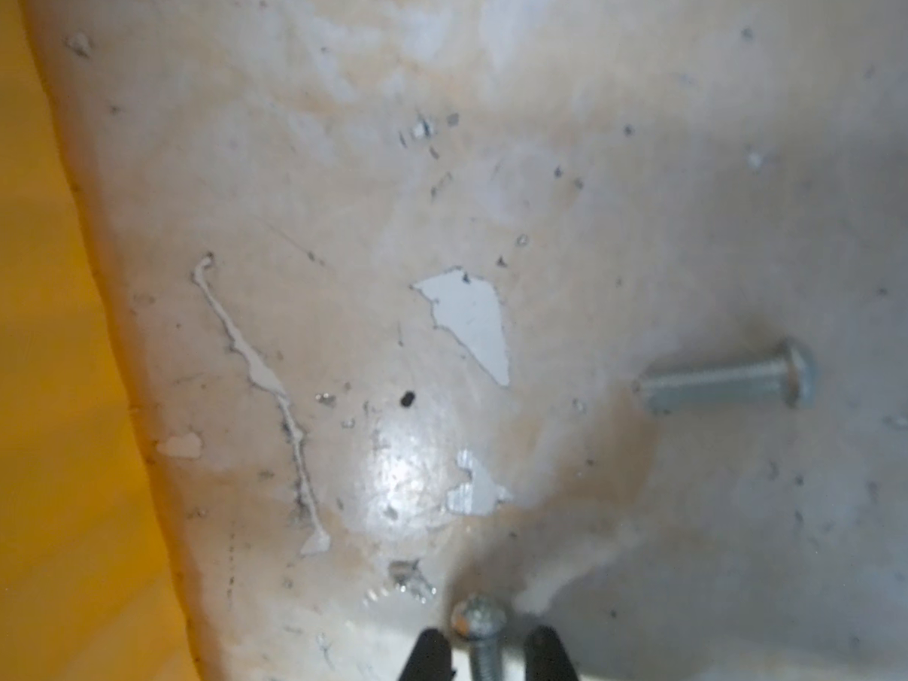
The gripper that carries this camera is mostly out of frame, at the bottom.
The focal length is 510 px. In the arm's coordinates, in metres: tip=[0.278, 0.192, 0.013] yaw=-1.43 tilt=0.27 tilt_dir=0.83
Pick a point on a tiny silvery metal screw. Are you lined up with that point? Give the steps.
Tiny silvery metal screw: at (478, 615)
Spot straight below the gripper: (484, 657)
Error right in the image ≈ -0.002 m
Error up in the image ≈ 0.007 m
Image right, in the arm's axes = (cos(yaw), sin(yaw)) = (cos(-1.43), sin(-1.43)) = (0.140, -0.990)
Image up, in the arm's axes = (-sin(yaw), cos(yaw)) = (0.990, 0.140)
Move = error right × image right + error up × image up = -0.002 × (0.140, -0.990) + 0.007 × (0.990, 0.140) = (0.007, 0.003) m
Goal = tip + move = (0.278, 0.192) + (0.007, 0.003) = (0.285, 0.195) m
Distance to move = √(0.007² + 0.003²) = 0.008 m
Lined up (within 0.02 m)? 0.008 < 0.02, so yes
